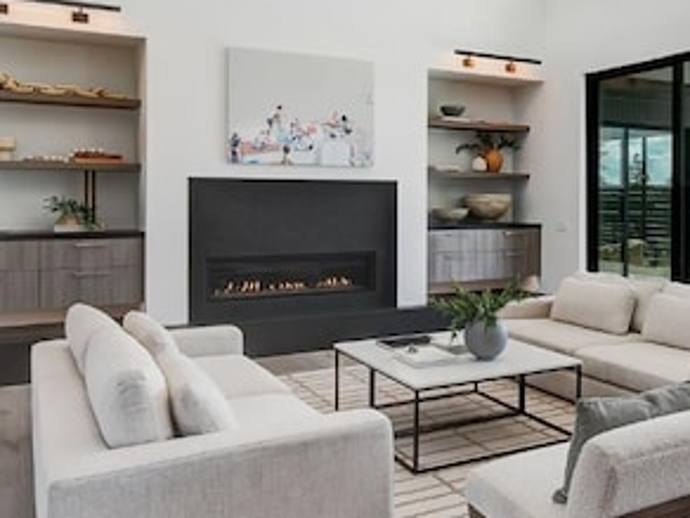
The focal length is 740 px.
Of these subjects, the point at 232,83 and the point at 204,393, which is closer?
the point at 204,393

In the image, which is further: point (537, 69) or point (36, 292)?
point (537, 69)

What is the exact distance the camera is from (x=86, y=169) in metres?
6.38

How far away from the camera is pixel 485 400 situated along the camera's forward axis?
4869mm

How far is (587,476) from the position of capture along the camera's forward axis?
1955 millimetres

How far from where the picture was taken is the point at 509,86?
810cm

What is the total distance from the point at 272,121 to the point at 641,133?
3428mm

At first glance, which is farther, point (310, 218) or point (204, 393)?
point (310, 218)

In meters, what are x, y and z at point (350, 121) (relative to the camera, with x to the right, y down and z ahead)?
(0.08, -1.28, 6.88)

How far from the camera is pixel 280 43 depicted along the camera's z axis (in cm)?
671

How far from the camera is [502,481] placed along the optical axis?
2434 mm

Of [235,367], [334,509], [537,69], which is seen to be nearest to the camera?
[334,509]

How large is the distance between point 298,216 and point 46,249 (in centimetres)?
196

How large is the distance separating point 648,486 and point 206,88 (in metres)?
5.36

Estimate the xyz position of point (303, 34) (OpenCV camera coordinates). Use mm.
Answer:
(-350, -2058, 6776)

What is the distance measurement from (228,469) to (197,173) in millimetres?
4198

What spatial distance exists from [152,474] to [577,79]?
6082 mm

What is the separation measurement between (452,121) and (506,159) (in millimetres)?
994

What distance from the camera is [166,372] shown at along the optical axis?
3180mm

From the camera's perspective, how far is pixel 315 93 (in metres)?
6.78

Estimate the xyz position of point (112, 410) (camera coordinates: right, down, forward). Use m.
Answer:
(-0.73, 0.48, 2.70)

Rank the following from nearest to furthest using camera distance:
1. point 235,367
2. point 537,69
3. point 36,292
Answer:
point 235,367, point 36,292, point 537,69

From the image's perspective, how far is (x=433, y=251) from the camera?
7.39 meters
